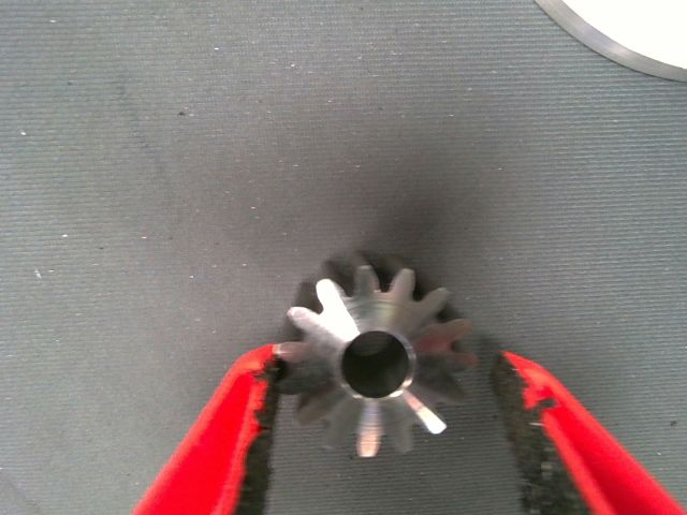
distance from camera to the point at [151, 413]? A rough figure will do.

111 millimeters

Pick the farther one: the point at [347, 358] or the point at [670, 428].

The point at [670, 428]

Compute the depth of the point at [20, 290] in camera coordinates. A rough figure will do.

104 millimeters

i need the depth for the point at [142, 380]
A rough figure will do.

110 millimeters

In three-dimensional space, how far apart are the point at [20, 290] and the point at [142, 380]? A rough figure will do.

38 millimeters

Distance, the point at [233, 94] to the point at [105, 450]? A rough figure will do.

100 millimeters

